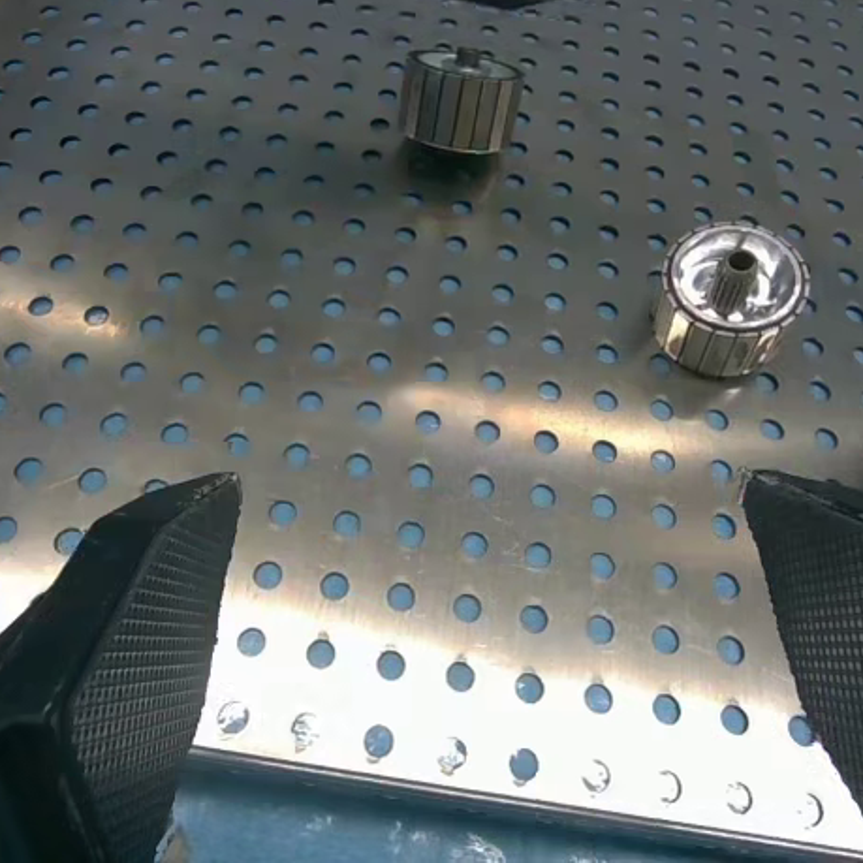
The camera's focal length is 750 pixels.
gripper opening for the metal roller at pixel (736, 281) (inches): 1.5
